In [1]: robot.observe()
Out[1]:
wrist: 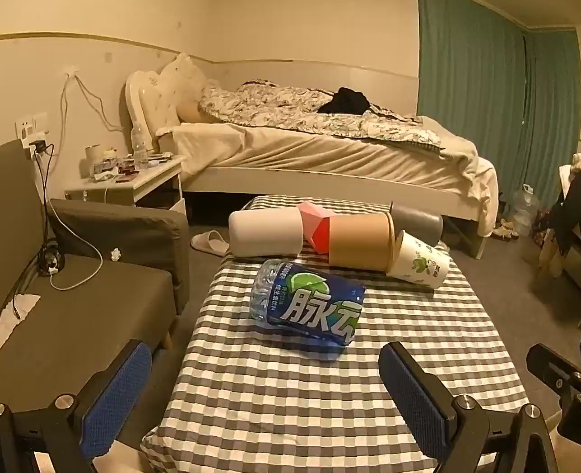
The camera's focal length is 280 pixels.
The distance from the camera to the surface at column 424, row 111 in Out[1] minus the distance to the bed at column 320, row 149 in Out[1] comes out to 1192 millimeters.
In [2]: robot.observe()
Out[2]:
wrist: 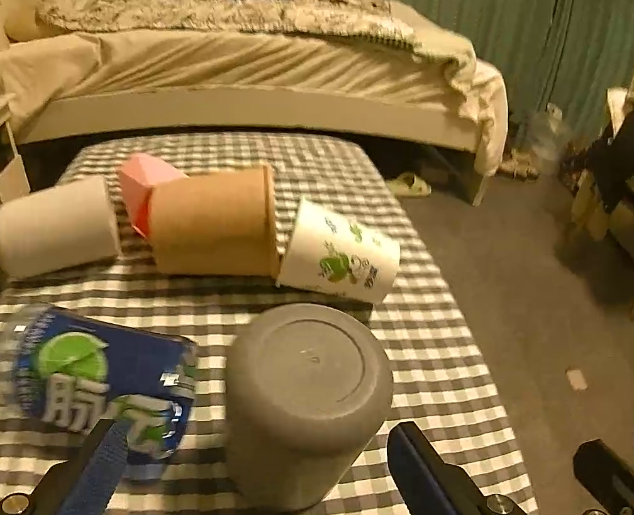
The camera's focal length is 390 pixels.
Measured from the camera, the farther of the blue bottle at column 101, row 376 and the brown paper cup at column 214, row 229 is the brown paper cup.
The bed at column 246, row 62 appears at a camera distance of 1123 millimeters.
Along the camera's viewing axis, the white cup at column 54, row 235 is 248 millimeters out.
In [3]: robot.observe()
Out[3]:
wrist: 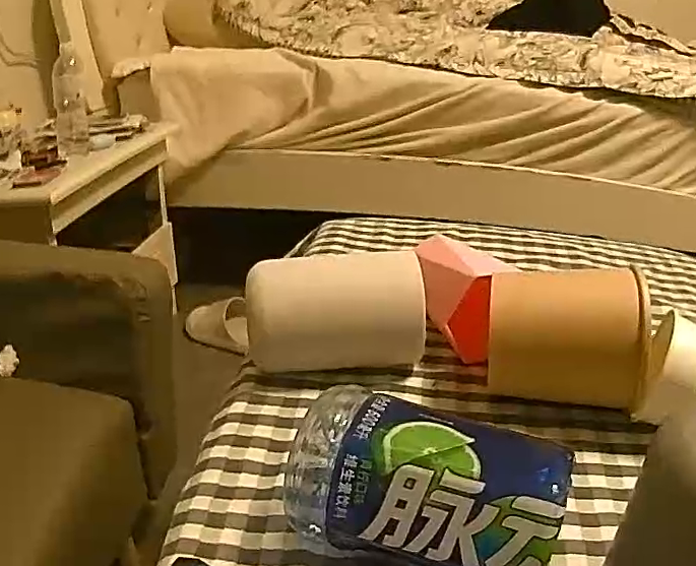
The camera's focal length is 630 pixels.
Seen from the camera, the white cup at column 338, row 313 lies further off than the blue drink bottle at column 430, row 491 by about 138 millimeters.
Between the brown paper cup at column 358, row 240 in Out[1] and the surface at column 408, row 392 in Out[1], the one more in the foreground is the surface at column 408, row 392 in Out[1].
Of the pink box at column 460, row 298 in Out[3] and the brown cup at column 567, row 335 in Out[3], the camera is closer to the brown cup.
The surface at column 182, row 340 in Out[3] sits 1384 millimeters from the camera.
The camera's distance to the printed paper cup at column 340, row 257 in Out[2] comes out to 271 millimeters.
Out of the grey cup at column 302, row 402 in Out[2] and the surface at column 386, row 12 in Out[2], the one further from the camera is the surface at column 386, row 12 in Out[2].
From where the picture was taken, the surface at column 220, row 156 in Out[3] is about 1408 millimeters away.
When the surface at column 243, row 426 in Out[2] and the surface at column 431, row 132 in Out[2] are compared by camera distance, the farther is the surface at column 431, row 132 in Out[2].
